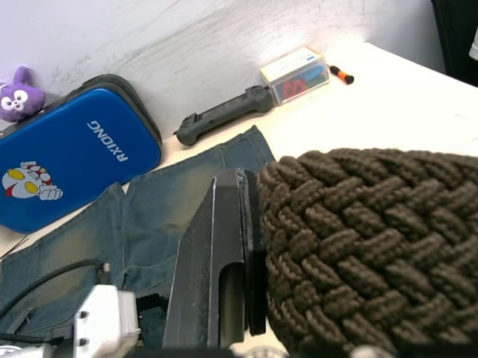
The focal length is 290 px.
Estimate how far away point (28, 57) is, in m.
0.601
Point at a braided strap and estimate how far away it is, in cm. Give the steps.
Pixel: (370, 230)
Edge pixels: (367, 150), (371, 343)
Span in the image = sqrt((371 - 367)**2 + (343 - 150)**2) = 193 px
Physical span ~ 3.9 cm
Depth = focal length * physical span / span in the image = 290 * 3.9 / 193 = 5.9 cm
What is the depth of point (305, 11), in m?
0.622
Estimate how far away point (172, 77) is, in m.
0.661
